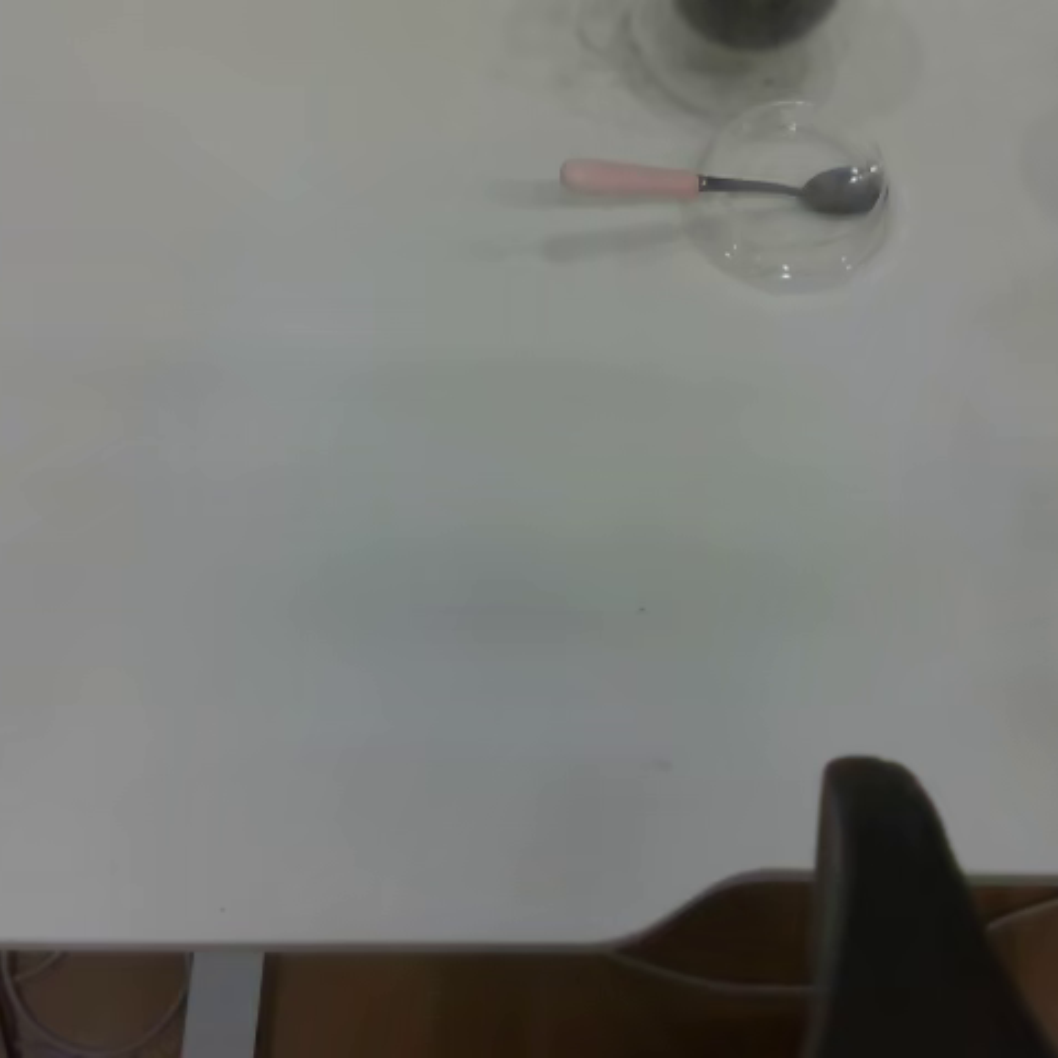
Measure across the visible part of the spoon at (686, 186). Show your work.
Actual size ≈ 13.6 cm
Edges: (562, 183), (882, 191)
Apparent size = √((882 − 562)² + (191 − 183)²) = 320 px
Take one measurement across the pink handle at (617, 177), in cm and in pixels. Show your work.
Actual size ≈ 5.8 cm
Edges: (560, 174), (697, 182)
Apparent size = √((697 − 560)² + (182 − 174)²) = 137 px
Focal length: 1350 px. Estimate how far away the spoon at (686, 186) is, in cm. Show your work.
Distance from the camera = focal length × actual size / apparent size = 1350 × 13.6 / 320 = 57.4 cm
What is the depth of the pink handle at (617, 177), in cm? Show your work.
Distance from the camera = focal length × actual size / apparent size = 1350 × 5.8 / 137 = 57.2 cm
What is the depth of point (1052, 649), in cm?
50.2
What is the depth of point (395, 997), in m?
1.185
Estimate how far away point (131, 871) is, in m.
0.454
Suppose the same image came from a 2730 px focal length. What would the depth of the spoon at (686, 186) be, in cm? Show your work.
Distance from the camera = focal length × actual size / apparent size = 2730 × 13.6 / 320 = 116.0 cm
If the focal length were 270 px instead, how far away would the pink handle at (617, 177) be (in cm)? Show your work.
Distance from the camera = focal length × actual size / apparent size = 270 × 5.8 / 137 = 11.4 cm
